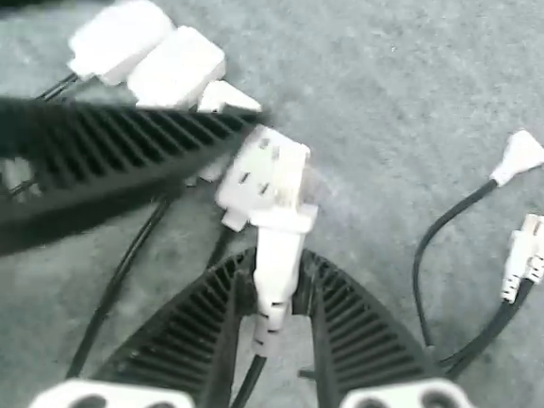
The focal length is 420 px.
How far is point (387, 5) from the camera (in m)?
0.285
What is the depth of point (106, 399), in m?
0.068
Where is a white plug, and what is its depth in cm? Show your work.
Position in the image: (109, 45)
Endpoints: (79, 77), (151, 2)
Size in the image = √((151 − 79)² + (77 − 2)²) = 104 px
Physical size ≈ 5.6 cm
Depth = focal length × physical size ÷ size in the image = 420 × 5.6 ÷ 104 = 22.6 cm
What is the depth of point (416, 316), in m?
0.231
